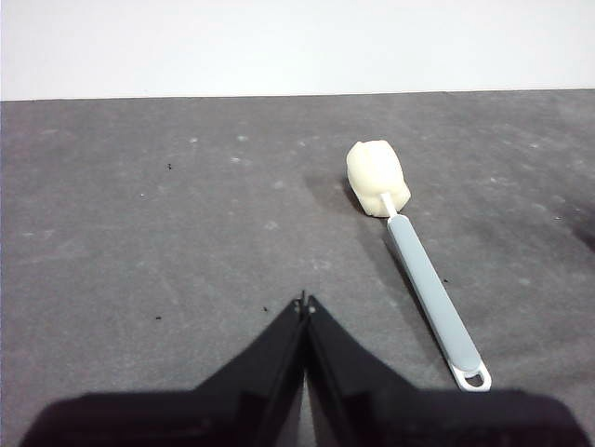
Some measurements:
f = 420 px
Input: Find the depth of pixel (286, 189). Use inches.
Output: 18.1 inches
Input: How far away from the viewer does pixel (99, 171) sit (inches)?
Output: 18.4 inches
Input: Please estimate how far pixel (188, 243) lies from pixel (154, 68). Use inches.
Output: 17.1 inches
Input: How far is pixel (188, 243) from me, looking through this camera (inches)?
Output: 14.3 inches
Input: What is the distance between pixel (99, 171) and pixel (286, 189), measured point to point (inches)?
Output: 8.2 inches
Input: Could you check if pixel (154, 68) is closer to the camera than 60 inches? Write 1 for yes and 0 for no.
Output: 1
